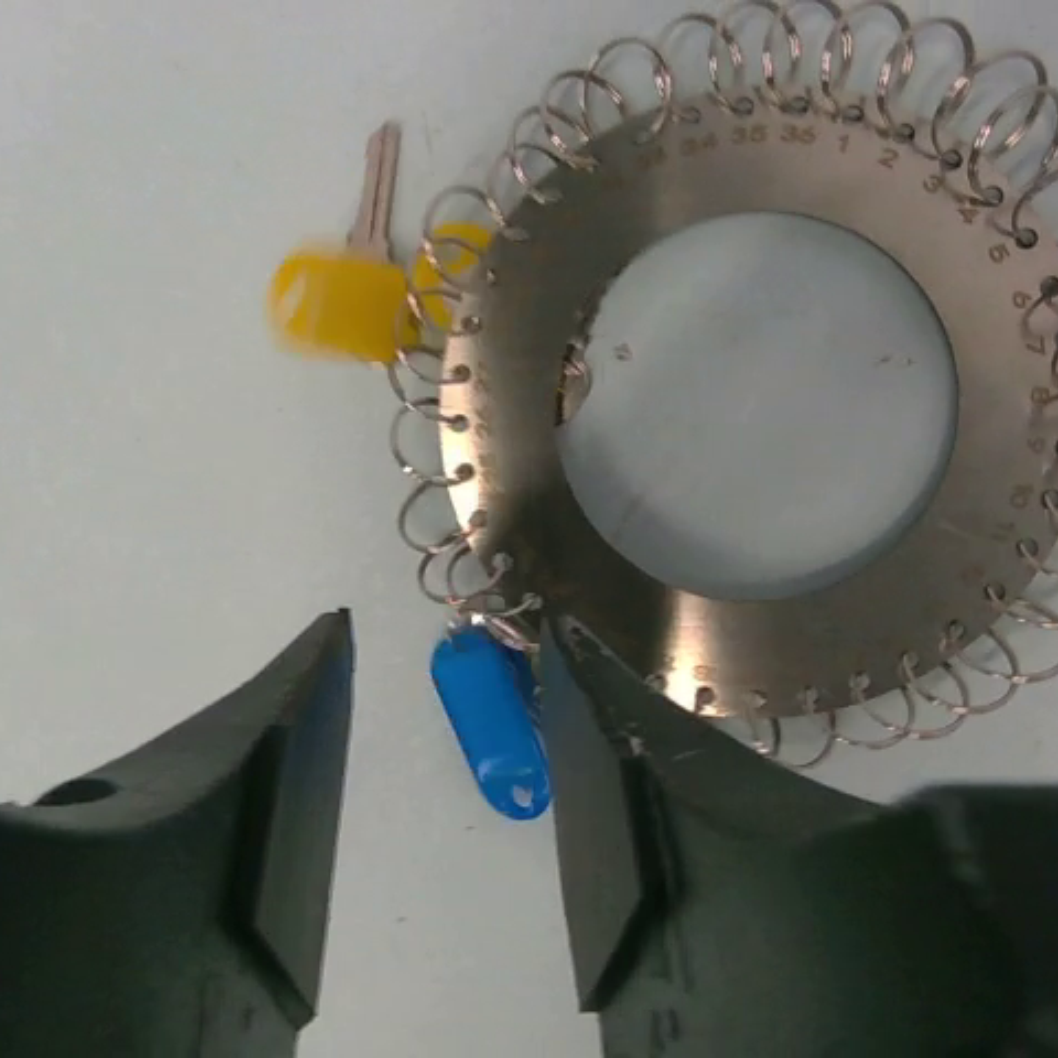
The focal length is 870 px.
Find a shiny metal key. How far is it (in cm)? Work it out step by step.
Pixel: (382, 155)
Edges: (367, 255), (379, 128)
Size in the image = sqrt((379 - 367)^2 + (255 - 128)^2) = 128 px
Real size: about 3.1 cm
Depth = focal length * real size / size in the image = 870 * 3.1 / 128 = 21.1 cm
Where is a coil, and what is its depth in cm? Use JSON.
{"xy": [999, 144], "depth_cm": 18.3}
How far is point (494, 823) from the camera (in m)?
0.222
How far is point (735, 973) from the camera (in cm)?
5.7
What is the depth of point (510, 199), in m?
0.207
